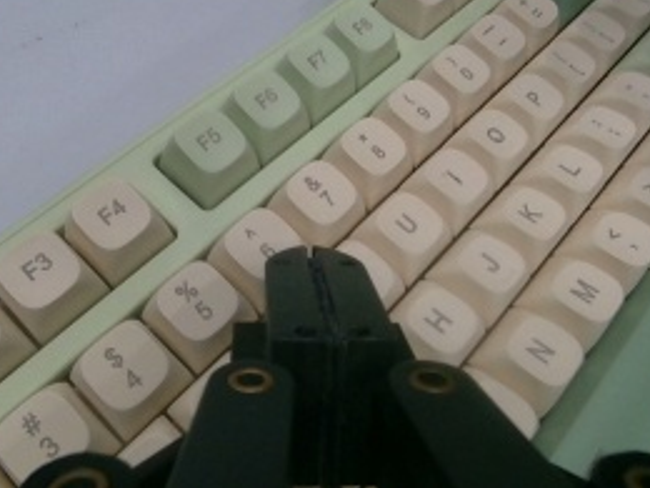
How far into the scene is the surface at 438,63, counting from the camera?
150mm

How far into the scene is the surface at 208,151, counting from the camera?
123mm

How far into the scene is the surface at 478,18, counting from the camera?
172mm

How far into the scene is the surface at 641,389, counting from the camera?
117mm

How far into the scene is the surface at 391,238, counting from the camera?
124mm

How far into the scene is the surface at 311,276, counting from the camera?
92mm

